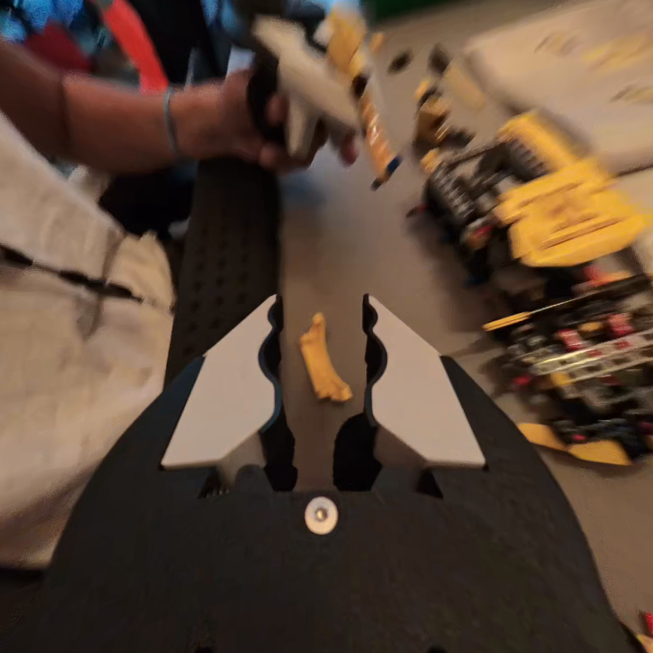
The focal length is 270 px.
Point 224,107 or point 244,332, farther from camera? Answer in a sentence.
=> Point 224,107 is farther.
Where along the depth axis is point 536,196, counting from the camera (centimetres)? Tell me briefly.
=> Around 17.0 cm.
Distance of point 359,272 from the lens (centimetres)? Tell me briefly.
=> Around 25.1 cm.
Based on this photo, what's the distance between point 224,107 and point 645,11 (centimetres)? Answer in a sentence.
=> They're about 46.9 cm apart.
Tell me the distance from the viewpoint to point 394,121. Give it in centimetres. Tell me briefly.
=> Roughly 31.8 cm from the viewpoint.
